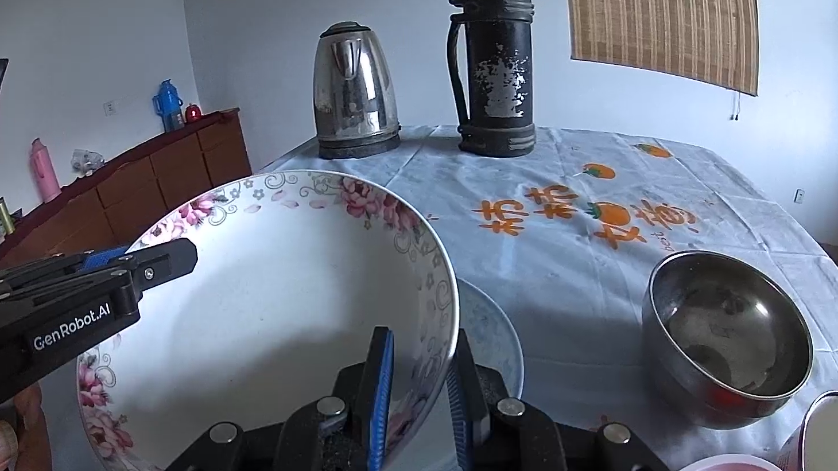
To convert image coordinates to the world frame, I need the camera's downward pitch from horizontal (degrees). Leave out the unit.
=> 31
